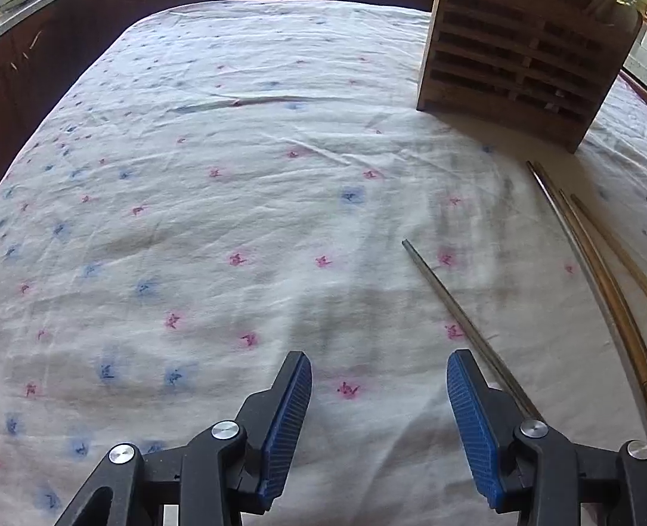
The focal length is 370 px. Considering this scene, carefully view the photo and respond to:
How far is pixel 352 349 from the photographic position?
6.13 inches

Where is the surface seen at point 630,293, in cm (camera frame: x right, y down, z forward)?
(19.7, 2.0, 17.8)

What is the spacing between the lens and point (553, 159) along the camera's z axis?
0.840 feet

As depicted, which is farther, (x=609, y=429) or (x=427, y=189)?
(x=427, y=189)

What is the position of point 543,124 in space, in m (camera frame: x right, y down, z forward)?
(0.185, -0.122, 0.262)

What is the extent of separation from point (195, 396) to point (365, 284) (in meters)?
0.094

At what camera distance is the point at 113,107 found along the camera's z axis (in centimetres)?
27.4

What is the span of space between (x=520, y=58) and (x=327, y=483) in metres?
0.300

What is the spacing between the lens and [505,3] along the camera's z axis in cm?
19.1

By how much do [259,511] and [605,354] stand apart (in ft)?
0.618

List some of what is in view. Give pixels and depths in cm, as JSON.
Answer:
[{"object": "wooden slatted utensil holder", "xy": [523, 55], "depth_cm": 22.0}, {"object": "metal chopstick", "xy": [457, 312], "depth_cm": 16.8}, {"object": "tablecloth", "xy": [195, 216], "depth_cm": 19.7}]

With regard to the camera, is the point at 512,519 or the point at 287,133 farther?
the point at 287,133

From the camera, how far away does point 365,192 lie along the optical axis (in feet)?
0.701

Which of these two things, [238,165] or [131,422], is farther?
[238,165]

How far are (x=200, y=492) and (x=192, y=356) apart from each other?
0.097 m

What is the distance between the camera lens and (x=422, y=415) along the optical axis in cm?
13.9

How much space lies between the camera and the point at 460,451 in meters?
0.129

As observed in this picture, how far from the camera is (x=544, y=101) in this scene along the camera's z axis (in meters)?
0.244
